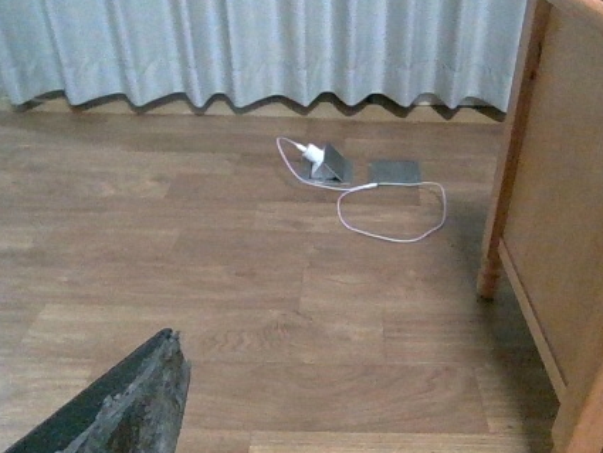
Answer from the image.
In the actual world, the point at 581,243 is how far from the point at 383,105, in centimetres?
121.7 cm or so.
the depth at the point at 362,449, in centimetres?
It's 69.9 cm away.
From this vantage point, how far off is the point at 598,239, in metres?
It's about 0.494 m away.
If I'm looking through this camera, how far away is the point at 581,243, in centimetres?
I'd estimate 53.2 cm.
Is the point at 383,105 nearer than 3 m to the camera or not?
Yes
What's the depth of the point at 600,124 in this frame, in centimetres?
Its depth is about 48.6 cm.
